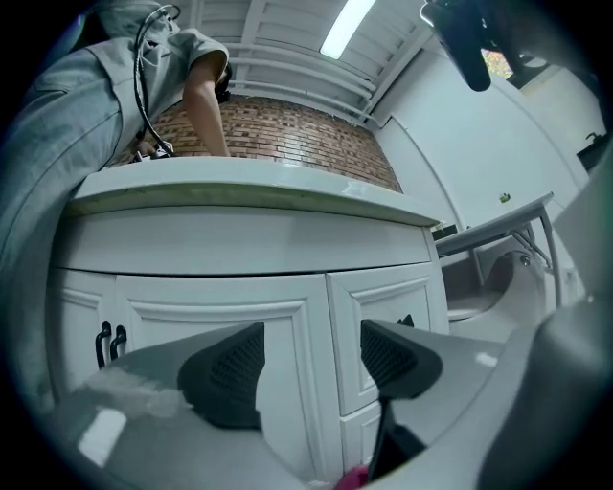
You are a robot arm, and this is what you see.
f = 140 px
Q: Which is nearer in depth, the spot at (421, 318) or the spot at (355, 343)?
A: the spot at (355, 343)
Q: Taking depth into account, what's the distance between the spot at (316, 334) and the spot at (277, 232)?
A: 14.0 cm
Q: From where the camera sits, does the spot at (277, 232) lie nearer than the spot at (314, 155)? Yes or no?
A: yes
